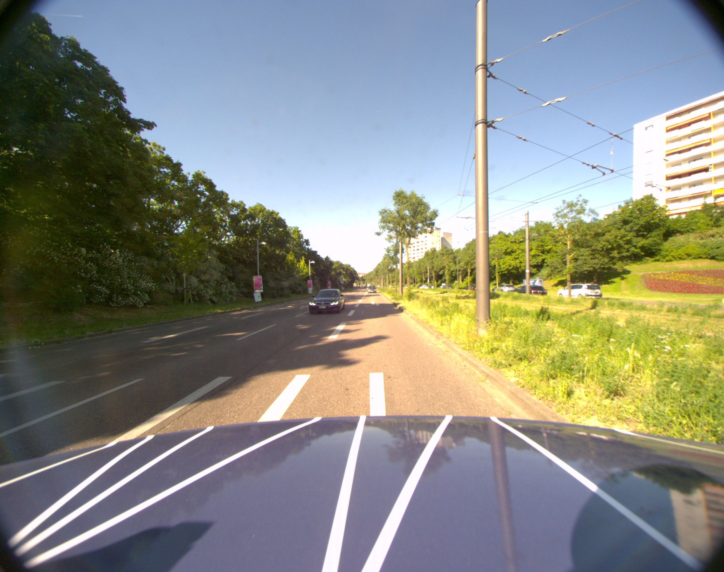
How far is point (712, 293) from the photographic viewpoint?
24.6 metres

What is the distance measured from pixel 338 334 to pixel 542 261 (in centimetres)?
5012

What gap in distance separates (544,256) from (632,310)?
38535 mm

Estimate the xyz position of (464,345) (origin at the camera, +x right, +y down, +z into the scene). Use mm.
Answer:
(2383, 1347, 6017)

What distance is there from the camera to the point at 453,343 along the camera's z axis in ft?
20.5

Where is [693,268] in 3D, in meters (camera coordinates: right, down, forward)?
(40.34, -2.47, 31.11)

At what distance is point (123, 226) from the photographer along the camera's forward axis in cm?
1123

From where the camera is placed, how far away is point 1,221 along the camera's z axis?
343 inches

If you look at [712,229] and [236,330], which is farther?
[712,229]

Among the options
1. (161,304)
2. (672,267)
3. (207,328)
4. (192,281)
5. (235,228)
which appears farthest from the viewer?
(672,267)

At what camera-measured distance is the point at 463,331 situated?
655cm

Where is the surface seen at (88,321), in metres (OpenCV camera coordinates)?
(-13.02, 1.52, 12.04)

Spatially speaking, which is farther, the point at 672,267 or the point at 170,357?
the point at 672,267

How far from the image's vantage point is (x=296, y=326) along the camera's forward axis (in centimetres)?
1133

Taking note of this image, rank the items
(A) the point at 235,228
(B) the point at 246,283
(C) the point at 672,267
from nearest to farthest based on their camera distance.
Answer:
(A) the point at 235,228
(B) the point at 246,283
(C) the point at 672,267

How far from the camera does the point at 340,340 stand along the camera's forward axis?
8131 millimetres

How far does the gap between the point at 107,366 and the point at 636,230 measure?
5351 cm

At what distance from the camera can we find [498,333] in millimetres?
5889

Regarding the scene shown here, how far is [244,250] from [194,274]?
440 inches

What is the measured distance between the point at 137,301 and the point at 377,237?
54.1 feet

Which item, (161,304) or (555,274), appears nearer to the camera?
(161,304)

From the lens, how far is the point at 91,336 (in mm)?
9472

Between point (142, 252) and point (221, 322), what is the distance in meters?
10.8
